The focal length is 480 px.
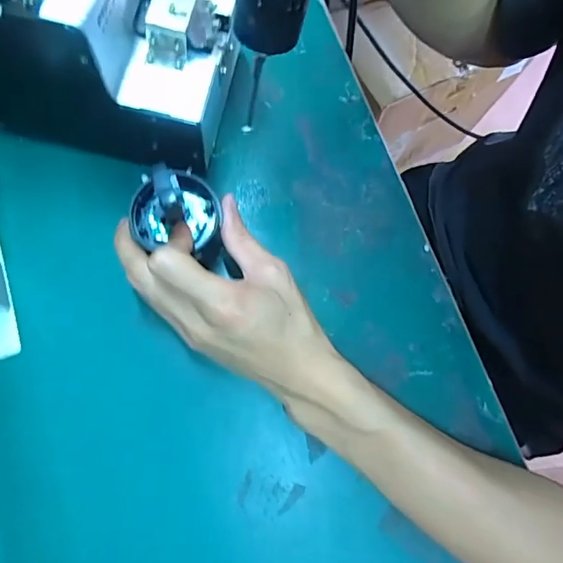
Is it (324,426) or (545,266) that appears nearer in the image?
(324,426)

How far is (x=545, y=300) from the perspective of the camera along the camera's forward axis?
37.8cm

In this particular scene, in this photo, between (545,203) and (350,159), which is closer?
(545,203)

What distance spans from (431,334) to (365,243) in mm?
83

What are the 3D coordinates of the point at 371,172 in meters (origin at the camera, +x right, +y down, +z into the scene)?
(0.071, -0.088, 0.379)

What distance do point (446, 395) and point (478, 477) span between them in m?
0.068

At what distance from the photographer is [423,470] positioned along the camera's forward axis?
0.951ft

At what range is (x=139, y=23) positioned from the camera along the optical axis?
301 millimetres

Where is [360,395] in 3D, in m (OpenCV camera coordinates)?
(0.047, 0.067, 0.294)

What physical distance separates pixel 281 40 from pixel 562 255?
0.257 m

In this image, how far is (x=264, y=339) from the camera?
28.3cm

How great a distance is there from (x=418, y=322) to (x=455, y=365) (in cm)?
4.0

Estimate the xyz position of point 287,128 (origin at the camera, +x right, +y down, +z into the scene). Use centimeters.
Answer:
(0.4, -12.5, 38.0)

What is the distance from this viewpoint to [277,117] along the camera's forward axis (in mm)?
379

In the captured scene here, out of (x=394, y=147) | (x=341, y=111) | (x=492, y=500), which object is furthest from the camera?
(x=394, y=147)

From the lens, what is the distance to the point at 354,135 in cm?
38.6

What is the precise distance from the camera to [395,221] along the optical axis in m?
0.372

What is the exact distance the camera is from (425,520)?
0.984 ft

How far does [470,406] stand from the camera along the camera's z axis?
34.8cm

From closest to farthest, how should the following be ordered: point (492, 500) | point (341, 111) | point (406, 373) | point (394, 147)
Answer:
point (492, 500) < point (406, 373) < point (341, 111) < point (394, 147)

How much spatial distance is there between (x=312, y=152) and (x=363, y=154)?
0.042 meters

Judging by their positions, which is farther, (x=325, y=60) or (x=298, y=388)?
(x=325, y=60)

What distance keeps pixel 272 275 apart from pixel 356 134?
0.526 feet
